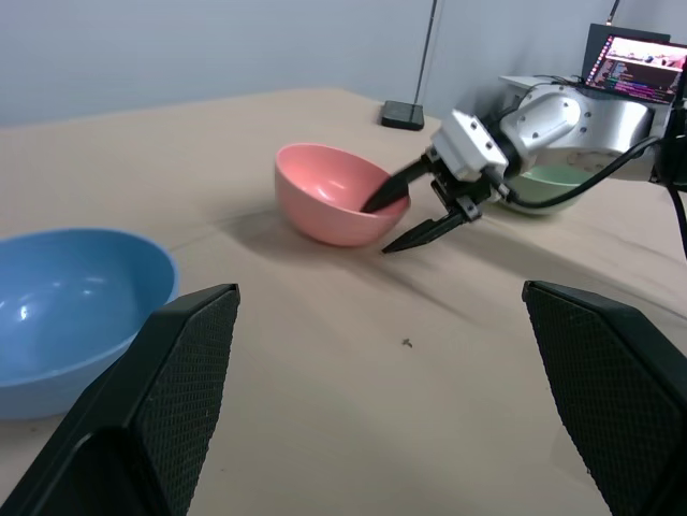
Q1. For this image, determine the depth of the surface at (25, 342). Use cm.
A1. 25.5 centimetres

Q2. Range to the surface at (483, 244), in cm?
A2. 42.2 centimetres

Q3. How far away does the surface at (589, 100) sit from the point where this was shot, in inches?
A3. 13.7 inches

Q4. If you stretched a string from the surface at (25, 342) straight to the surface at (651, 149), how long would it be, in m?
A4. 0.465 metres

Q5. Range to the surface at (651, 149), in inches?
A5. 13.0 inches

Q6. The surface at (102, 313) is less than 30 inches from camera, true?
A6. Yep

